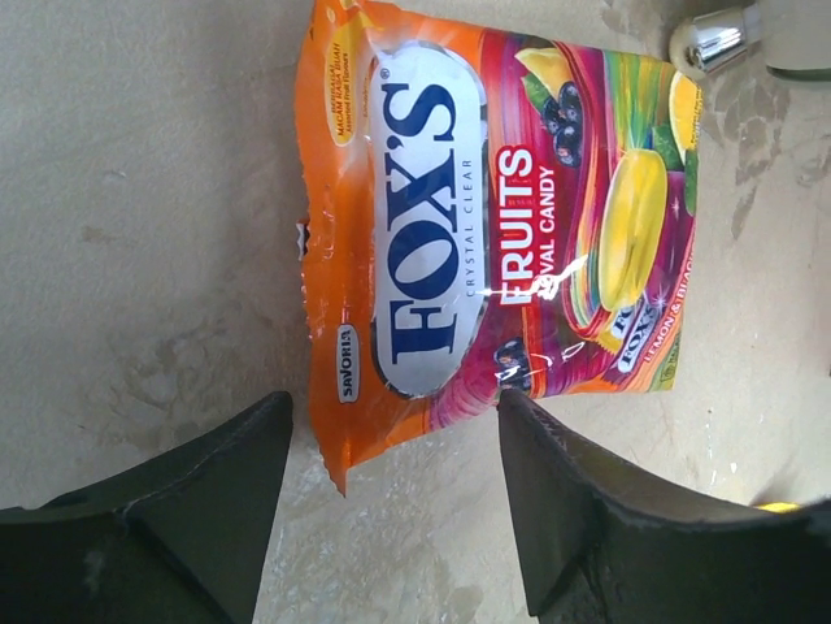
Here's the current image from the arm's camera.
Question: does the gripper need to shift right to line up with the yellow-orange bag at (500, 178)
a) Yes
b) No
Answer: a

